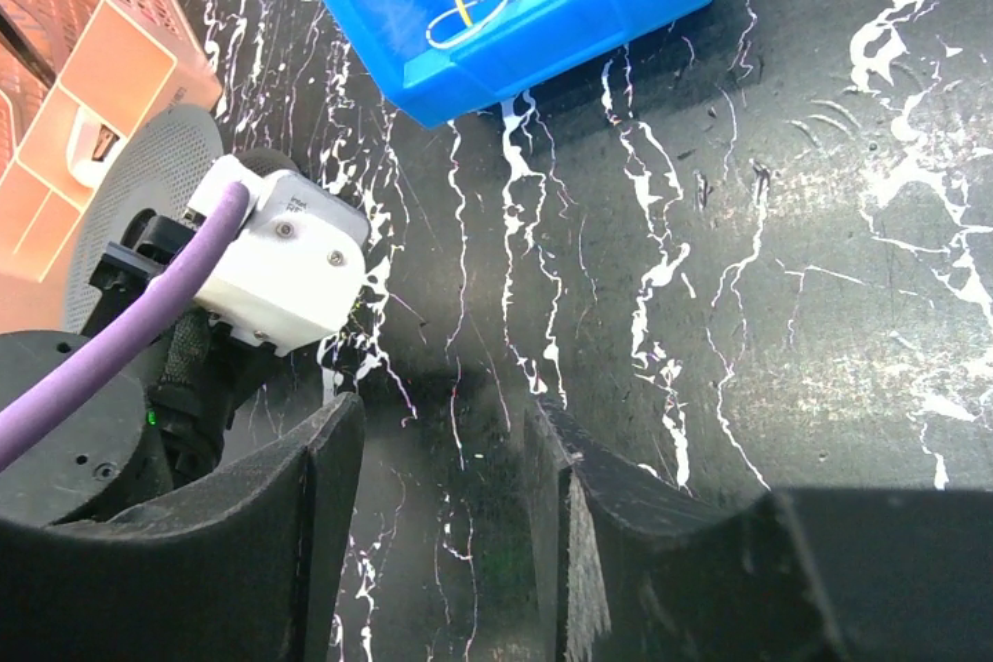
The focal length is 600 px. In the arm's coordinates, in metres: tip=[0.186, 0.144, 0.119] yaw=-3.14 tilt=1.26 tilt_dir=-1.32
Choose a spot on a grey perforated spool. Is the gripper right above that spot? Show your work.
Grey perforated spool: pixel (167, 157)
Going straight down, the gripper lands at: (619, 447)
Offset right in the picture ≈ -0.262 m
Offset up in the picture ≈ 0.198 m
Picture right, in the arm's axes = (cos(yaw), sin(yaw)) = (cos(-3.14), sin(-3.14)) = (-1.000, -0.002)
Picture up, in the arm's axes = (-sin(yaw), cos(yaw)) = (0.002, -1.000)
Move = offset right · picture right + offset up · picture up = -0.262 · (-1.000, -0.002) + 0.198 · (0.002, -1.000) = (0.262, -0.197) m
Goal = tip + move = (0.186, 0.144) + (0.262, -0.197) = (0.448, -0.053) m
Distance to move = √(0.262² + (-0.197)²) = 0.328 m
Lined up (within 0.02 m)? 0.328 ≥ 0.02, so no
